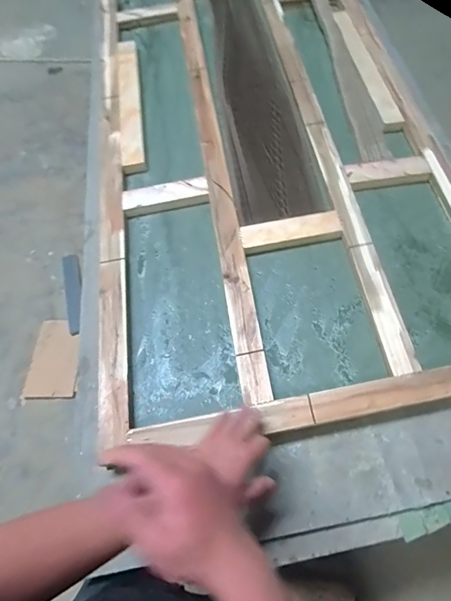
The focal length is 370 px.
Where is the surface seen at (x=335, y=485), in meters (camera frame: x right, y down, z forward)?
(0.189, 0.313, 0.599)

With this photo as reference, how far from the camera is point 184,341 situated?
74.2 centimetres

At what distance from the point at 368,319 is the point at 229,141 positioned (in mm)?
575

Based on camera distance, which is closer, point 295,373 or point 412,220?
point 295,373

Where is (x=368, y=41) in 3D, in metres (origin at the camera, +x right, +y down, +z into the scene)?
(0.432, -0.763, 1.091)

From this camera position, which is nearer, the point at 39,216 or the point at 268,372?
the point at 268,372

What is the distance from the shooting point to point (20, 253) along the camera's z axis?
1.945 meters

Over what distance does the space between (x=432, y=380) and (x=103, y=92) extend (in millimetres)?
1128

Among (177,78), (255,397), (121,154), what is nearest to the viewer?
(255,397)

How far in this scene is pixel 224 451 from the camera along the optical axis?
19.62 inches

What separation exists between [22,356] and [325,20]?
1.685m

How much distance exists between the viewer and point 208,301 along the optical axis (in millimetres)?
768

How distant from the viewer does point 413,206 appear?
81.4 centimetres

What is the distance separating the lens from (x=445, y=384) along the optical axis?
1.979ft

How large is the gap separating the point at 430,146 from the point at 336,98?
0.280 m

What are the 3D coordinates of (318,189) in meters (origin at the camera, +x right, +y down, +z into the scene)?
(0.220, -0.253, 0.850)

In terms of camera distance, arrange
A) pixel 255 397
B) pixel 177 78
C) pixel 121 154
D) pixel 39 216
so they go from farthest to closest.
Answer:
pixel 39 216 > pixel 177 78 > pixel 121 154 > pixel 255 397

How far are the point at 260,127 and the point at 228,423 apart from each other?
0.760 meters

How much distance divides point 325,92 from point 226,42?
1.252 feet

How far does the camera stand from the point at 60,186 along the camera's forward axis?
2057mm

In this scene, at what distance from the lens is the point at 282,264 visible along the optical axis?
790mm

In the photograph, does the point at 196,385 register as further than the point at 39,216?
No

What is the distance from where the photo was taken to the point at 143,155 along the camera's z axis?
99.9 cm
